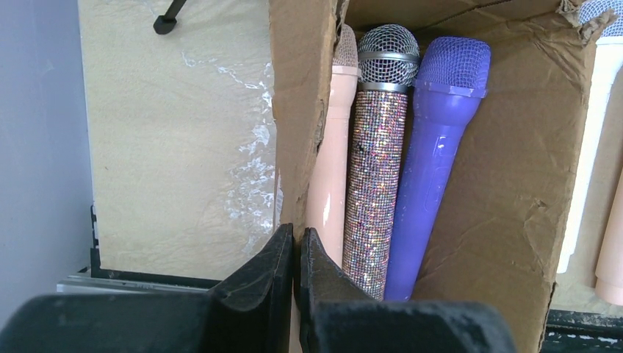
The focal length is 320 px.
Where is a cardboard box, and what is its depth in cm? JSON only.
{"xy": [496, 240], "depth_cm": 22.6}
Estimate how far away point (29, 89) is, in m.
0.302
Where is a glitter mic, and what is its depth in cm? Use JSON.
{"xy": [388, 44], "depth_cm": 21.3}
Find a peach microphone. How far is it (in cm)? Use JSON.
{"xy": [330, 151], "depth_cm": 20.7}
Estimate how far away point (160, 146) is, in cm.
32.7
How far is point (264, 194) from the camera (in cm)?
33.0
